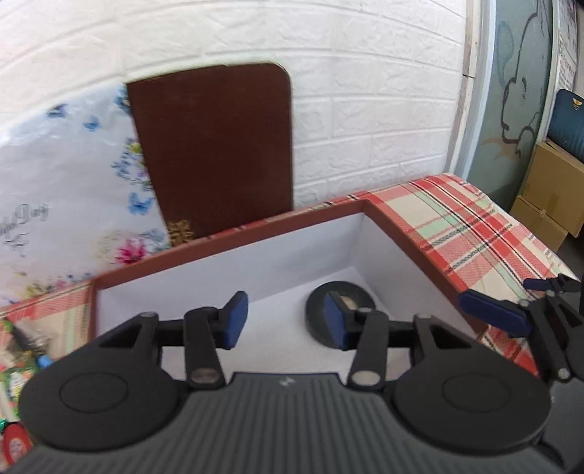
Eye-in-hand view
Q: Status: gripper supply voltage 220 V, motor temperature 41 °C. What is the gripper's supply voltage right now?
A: 220 V
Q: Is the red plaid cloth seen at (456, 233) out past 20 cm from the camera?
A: Yep
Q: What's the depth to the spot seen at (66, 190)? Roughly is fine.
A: Approx. 26 cm
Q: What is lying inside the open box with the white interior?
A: A round black object
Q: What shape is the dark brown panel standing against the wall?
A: It is roughly rectangular with rounded corners.
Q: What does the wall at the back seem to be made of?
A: White-painted bricks or blocks
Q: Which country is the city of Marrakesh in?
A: Morocco
